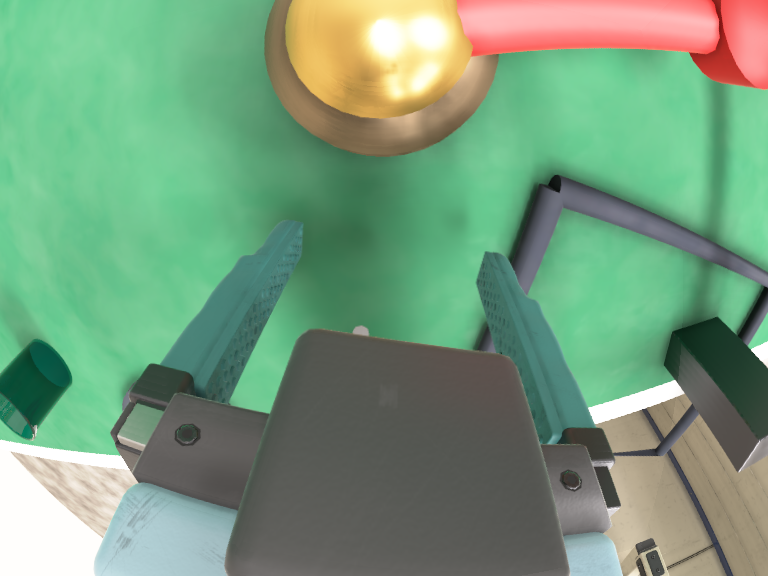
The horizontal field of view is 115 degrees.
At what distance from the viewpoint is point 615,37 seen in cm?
9.4

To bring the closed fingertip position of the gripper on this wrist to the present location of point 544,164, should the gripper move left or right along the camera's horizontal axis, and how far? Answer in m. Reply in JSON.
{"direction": "right", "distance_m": 0.090}

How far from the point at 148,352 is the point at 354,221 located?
0.210m

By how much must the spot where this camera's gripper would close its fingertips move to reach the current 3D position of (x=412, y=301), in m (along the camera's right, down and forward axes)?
(0.015, 0.025, 0.079)

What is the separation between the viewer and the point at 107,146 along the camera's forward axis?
193mm

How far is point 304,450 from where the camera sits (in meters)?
0.034

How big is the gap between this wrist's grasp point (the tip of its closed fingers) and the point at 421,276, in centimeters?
7.3

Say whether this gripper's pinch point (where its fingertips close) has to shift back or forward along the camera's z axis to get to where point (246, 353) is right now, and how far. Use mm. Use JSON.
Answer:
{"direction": "back", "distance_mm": 61}

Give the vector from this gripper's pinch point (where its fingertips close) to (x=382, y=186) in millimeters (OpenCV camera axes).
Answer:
(-4, -42, 43)

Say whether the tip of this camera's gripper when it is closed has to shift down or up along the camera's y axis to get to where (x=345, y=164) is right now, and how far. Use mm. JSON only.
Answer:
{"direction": "up", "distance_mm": 53}

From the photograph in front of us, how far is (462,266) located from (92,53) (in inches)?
11.15

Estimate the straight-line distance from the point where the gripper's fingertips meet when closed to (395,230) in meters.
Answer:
0.058

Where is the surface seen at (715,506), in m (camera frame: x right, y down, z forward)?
(0.709, 0.467, 0.496)

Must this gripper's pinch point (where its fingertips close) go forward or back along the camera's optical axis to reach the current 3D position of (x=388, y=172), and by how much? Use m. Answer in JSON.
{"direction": "forward", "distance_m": 0.039}

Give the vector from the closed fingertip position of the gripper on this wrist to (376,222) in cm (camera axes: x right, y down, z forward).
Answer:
(-0.8, -2.3, 5.3)

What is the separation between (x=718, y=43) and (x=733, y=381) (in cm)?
23.5

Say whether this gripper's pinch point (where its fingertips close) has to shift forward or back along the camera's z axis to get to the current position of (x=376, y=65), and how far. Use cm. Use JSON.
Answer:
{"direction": "back", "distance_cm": 7.1}

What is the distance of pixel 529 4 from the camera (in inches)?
3.48

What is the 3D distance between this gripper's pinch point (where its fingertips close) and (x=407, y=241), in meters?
0.061

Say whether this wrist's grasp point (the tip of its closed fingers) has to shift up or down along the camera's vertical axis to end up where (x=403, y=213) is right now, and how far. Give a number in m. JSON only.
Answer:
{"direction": "up", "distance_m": 0.028}
